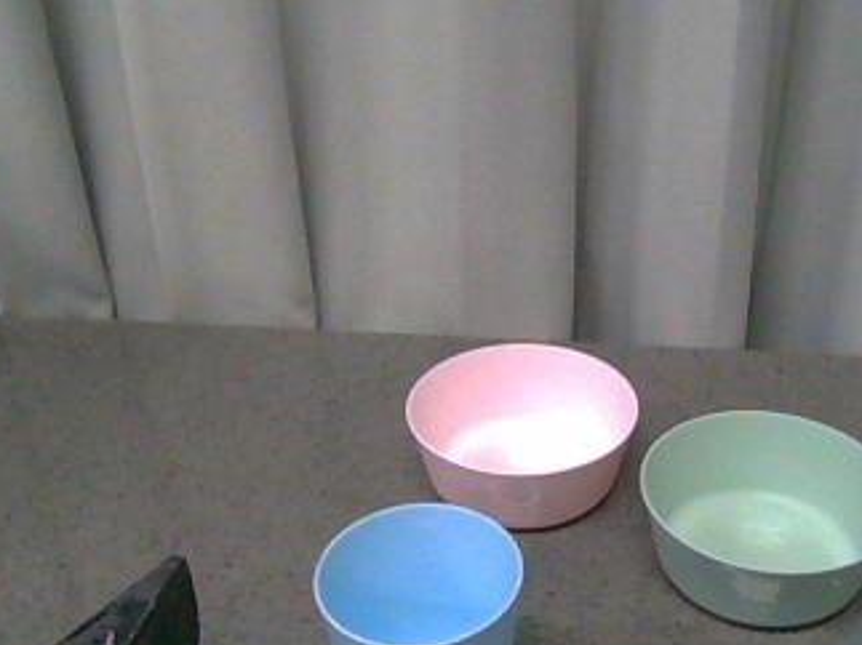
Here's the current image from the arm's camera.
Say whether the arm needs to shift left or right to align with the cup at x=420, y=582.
Left
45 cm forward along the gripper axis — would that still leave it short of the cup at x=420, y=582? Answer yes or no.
No
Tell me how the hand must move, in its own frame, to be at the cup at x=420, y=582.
5.1 cm to the left, 22.8 cm down, 24.9 cm forward
